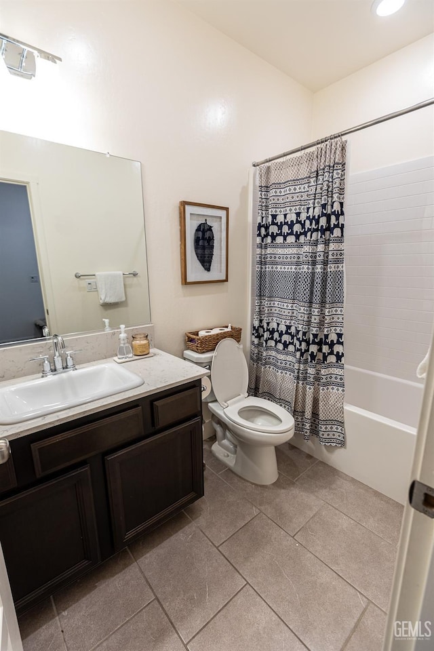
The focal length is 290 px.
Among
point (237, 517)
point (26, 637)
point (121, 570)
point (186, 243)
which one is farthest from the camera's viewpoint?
point (186, 243)

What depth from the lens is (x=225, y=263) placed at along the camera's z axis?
2.16 meters

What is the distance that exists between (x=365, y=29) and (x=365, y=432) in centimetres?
257

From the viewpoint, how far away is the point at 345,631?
111 cm

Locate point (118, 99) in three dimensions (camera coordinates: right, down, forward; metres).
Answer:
(-0.53, -1.22, 1.53)

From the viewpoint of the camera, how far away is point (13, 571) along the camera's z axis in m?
1.02

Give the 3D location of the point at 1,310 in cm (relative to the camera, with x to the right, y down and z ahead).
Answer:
(-100, -7, 133)

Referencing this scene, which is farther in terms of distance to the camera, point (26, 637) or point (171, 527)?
point (171, 527)

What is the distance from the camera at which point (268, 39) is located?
1.91m

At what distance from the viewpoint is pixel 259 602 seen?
1.21 m

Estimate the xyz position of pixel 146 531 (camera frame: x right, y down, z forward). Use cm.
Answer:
(-34, 99, 137)

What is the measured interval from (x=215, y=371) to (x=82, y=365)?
2.77 ft

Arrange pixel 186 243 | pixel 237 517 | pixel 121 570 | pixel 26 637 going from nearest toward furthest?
pixel 26 637 < pixel 121 570 < pixel 237 517 < pixel 186 243

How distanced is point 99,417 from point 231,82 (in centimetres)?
227

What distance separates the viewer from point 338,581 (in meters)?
1.28

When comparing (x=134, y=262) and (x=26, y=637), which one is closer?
(x=26, y=637)

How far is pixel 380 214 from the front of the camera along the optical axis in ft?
7.28

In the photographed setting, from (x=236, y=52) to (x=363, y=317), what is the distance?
2.14 meters

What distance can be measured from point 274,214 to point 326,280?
0.64 meters

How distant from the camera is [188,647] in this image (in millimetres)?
1061

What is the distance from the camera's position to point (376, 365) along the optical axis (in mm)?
2355

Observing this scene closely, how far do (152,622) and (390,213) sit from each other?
2.77 metres
